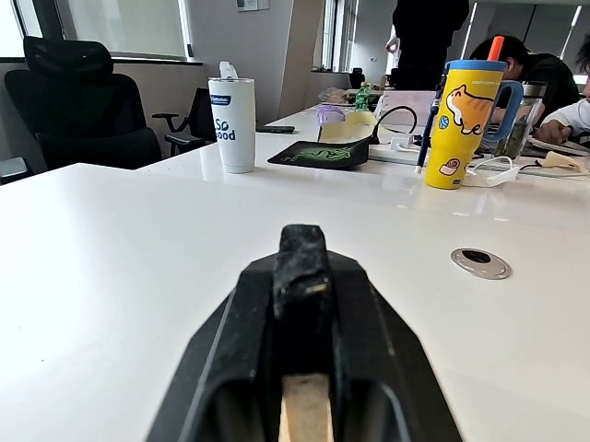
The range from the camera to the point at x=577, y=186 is 57.3 centimetres.
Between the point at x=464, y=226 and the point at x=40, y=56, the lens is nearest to the point at x=464, y=226.
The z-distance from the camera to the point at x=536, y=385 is 18.5 centimetres.
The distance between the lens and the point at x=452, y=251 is 32.7 centimetres.
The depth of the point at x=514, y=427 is 16.2 centimetres.
